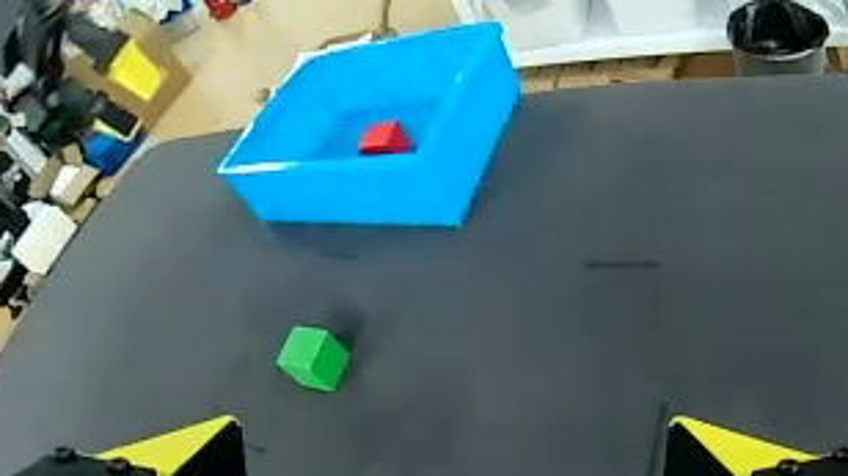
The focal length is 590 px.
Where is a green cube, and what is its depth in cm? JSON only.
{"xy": [312, 361], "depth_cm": 34.4}
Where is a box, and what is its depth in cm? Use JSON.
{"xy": [295, 185], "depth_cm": 44.6}
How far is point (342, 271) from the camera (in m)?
0.435
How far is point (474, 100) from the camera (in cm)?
42.5
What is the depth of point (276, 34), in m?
3.064
